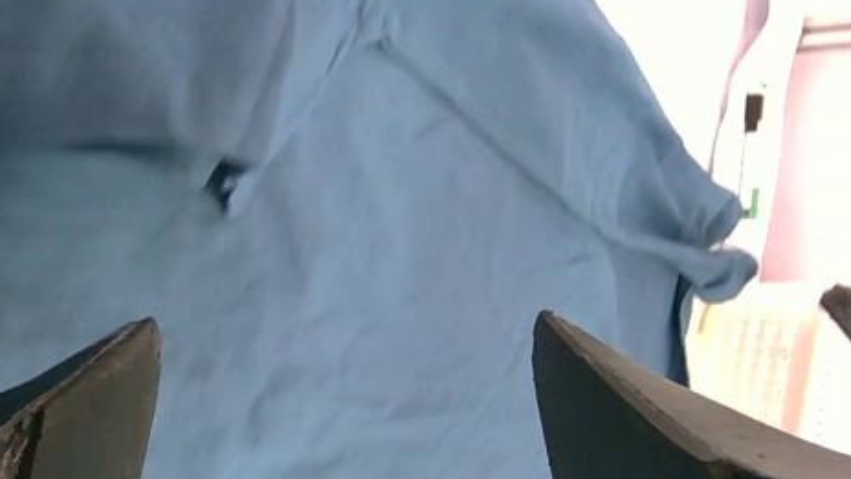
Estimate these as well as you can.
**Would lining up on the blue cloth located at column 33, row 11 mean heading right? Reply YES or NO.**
NO

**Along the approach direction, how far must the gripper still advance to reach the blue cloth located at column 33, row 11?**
0.060m in the pointing direction.

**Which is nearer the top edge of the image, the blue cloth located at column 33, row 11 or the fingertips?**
The blue cloth located at column 33, row 11 is closer to the top edge than the fingertips.

